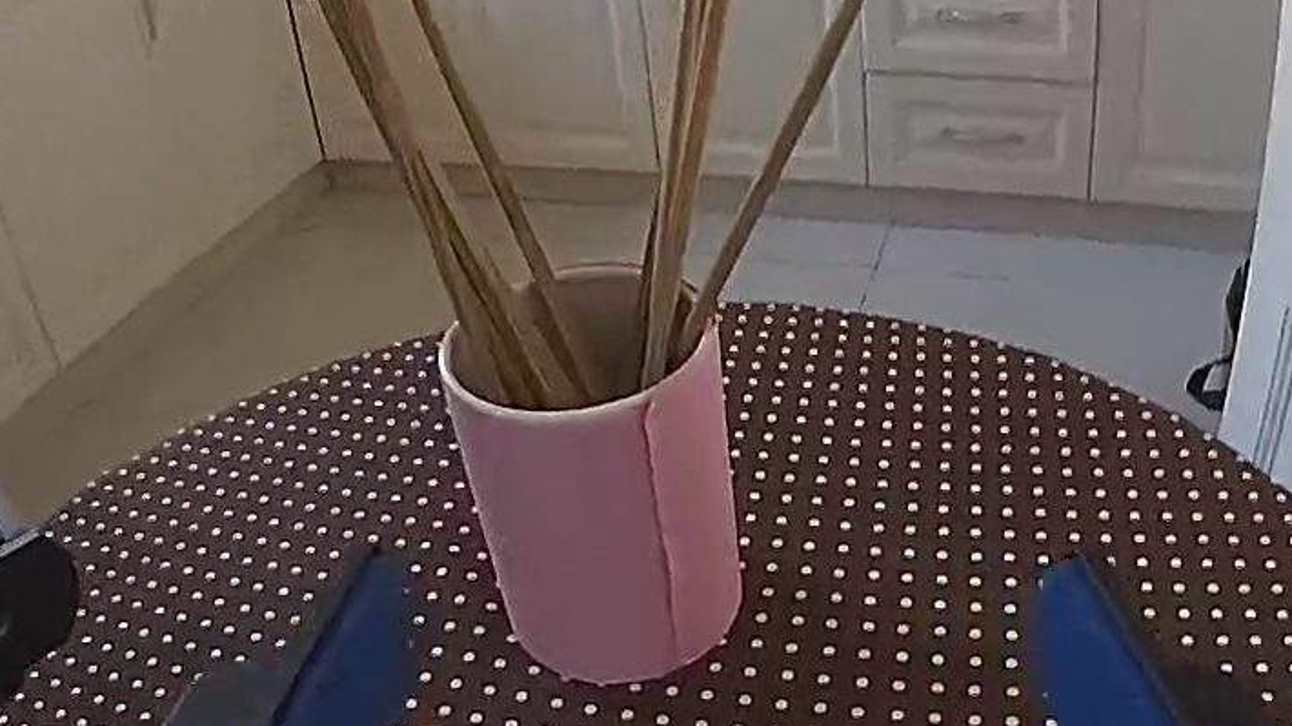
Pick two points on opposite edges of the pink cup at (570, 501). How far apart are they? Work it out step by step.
Actual span ≈ 7.3 cm
Opposite edges: (477, 511), (732, 486)
Span in the image = √((732 − 477)² + (511 − 486)²) = 256 px
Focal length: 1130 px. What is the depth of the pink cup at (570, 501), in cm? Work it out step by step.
Depth = focal length × actual span ÷ span in the image = 1130 × 7.3 ÷ 256 = 32.2 cm
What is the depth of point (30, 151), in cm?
152.9
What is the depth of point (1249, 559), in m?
0.345
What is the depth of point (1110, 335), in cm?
161.6
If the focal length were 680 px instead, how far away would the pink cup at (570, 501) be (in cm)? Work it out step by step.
Depth = focal length × actual span ÷ span in the image = 680 × 7.3 ÷ 256 = 19.4 cm
